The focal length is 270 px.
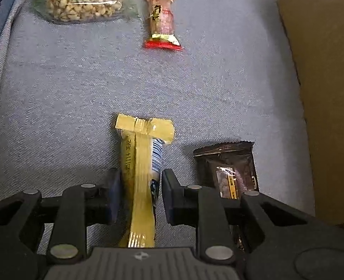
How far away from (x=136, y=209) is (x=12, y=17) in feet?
0.574

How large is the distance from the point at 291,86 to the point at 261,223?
23.5 cm

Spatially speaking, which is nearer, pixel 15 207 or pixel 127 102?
pixel 15 207

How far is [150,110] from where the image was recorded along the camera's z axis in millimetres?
199

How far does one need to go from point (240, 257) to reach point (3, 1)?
8.36 inches

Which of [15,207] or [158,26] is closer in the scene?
[15,207]

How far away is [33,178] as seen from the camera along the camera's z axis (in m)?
0.158

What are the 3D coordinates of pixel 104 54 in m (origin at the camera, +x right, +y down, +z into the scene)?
(-0.053, -0.067, 0.196)

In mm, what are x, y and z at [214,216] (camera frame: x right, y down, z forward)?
(15, 26, 86)

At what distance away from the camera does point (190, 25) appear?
23.3 cm

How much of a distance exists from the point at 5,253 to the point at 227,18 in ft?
0.901

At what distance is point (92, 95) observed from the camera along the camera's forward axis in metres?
0.186

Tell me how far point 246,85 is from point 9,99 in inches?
8.08

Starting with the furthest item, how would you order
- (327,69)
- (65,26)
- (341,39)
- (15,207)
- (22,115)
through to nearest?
(327,69) > (341,39) > (65,26) > (22,115) > (15,207)

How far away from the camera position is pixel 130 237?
0.136 m

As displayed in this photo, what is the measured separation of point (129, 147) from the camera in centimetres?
16.1

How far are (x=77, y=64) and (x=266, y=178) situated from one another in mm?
186

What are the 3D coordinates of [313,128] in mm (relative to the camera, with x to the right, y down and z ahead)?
(152, -9, 254)

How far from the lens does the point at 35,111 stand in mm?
168

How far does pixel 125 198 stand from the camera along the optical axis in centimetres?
15.3

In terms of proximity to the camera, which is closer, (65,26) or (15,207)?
(15,207)

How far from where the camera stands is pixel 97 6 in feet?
0.590

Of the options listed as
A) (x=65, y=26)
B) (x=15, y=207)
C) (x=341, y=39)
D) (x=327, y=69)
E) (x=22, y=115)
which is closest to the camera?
(x=15, y=207)
